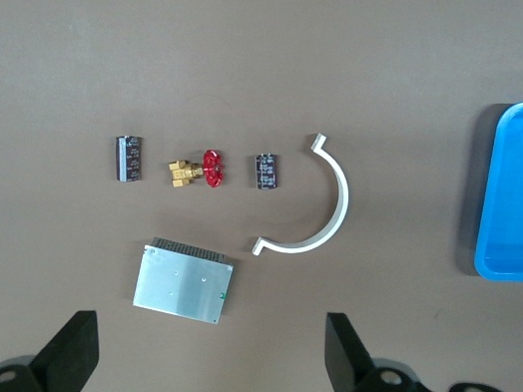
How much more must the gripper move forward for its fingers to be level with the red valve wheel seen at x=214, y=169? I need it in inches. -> 14.3 in
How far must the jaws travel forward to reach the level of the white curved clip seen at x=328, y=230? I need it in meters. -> 0.399 m
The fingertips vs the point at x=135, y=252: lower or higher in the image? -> Lower
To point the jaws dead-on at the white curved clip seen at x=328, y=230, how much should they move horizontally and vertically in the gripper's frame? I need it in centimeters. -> 14.5 cm to the right; 3.6 cm down
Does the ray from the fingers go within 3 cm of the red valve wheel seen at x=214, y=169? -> No
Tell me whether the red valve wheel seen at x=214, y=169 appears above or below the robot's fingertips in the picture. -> Above
